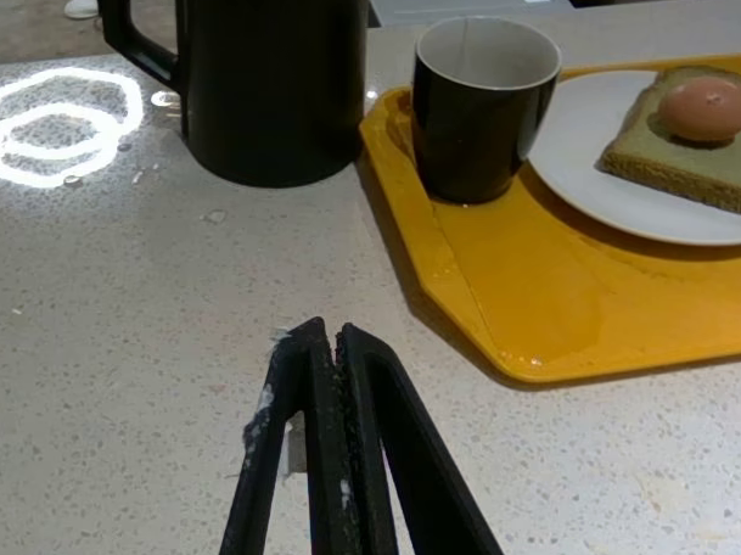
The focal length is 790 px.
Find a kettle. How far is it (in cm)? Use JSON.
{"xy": [265, 67], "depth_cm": 49.5}
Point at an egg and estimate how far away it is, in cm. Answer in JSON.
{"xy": [709, 107], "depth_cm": 53.0}
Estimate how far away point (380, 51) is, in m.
0.680
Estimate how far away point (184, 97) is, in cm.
56.3
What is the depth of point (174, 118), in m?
0.615
